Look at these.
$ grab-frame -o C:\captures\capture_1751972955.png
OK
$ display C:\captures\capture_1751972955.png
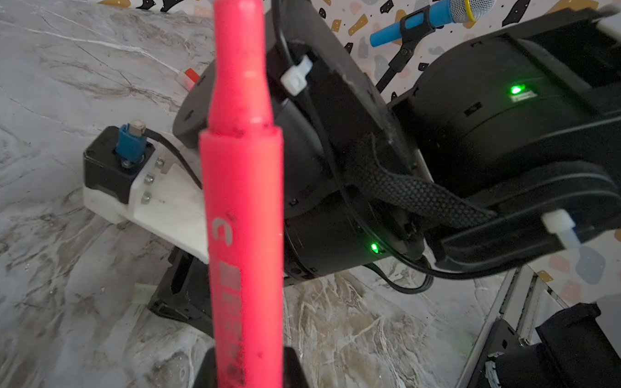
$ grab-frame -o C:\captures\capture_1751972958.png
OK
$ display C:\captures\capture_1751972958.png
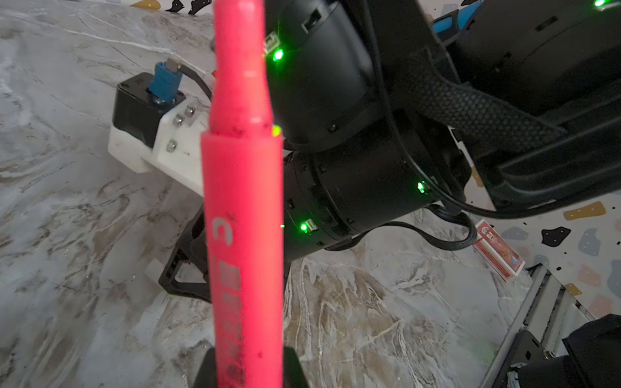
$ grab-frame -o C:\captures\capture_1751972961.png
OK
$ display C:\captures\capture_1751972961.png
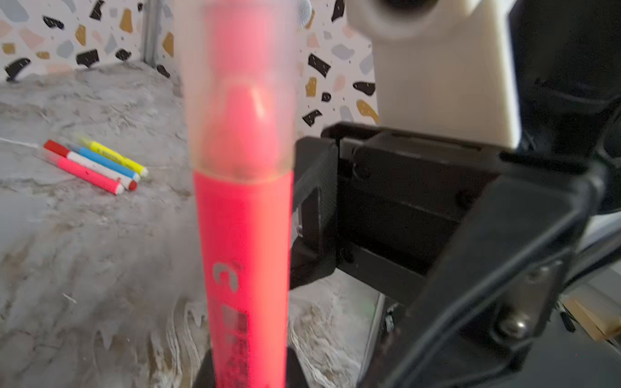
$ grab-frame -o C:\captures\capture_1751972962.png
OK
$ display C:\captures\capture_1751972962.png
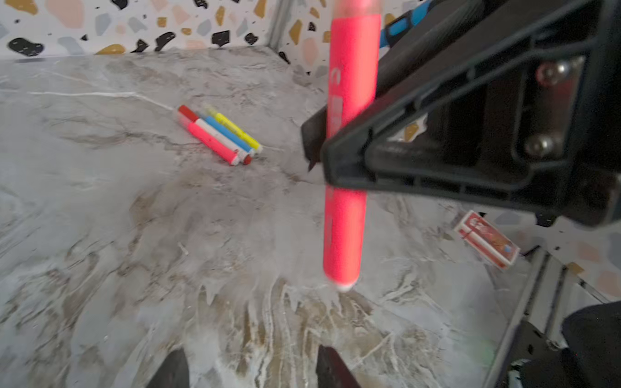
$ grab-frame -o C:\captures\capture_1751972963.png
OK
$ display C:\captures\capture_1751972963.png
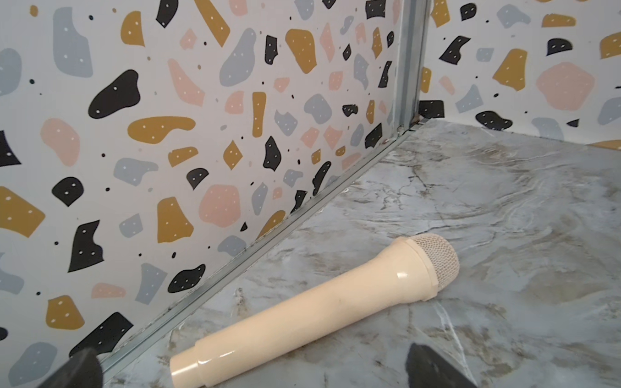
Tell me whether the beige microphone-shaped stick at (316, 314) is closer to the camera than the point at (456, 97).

yep

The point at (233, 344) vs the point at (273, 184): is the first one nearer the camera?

yep

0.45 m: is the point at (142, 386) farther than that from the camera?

nope

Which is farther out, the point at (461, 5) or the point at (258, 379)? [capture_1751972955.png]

the point at (461, 5)

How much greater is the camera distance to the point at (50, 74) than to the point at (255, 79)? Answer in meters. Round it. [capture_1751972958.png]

0.27 m

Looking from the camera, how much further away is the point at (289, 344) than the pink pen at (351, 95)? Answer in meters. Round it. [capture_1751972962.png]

0.21 m

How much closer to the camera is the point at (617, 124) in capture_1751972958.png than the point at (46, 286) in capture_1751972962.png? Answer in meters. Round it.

0.13 m

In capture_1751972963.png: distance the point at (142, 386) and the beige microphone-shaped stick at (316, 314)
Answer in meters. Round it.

0.14 m

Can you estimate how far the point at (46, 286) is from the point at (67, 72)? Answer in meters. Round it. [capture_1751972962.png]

0.35 m

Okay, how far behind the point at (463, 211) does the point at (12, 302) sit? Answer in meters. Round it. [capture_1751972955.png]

0.07 m

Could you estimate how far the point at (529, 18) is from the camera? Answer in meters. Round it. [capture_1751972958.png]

0.13 m

